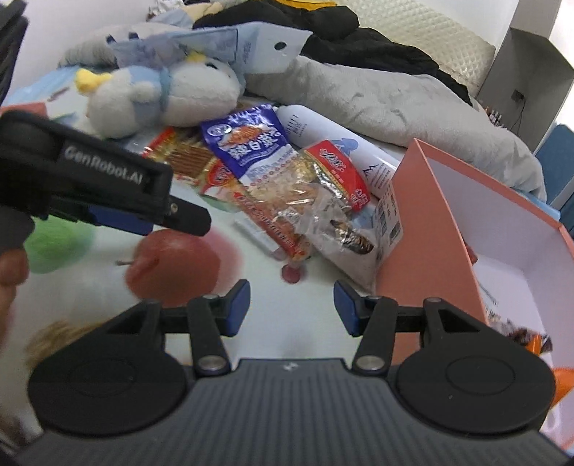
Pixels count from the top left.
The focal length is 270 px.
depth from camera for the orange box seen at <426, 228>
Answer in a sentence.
From the viewpoint of this photo, the orange box seen at <426, 228> is 18.9 centimeters away.
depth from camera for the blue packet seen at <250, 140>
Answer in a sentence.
From the viewpoint of this photo, the blue packet seen at <250, 140> is 33.9 centimeters away.
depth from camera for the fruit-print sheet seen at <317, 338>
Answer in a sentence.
From the viewpoint of this photo, the fruit-print sheet seen at <317, 338> is 21.0 centimeters away.
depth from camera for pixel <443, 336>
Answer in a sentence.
From the viewpoint of this photo, pixel <443, 336> is 6.2 centimeters away.
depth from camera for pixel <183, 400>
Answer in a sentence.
From the viewpoint of this photo, pixel <183, 400> is 4.5 centimeters away.
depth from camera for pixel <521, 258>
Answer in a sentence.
From the viewpoint of this photo, pixel <521, 258> is 32.6 centimeters away.
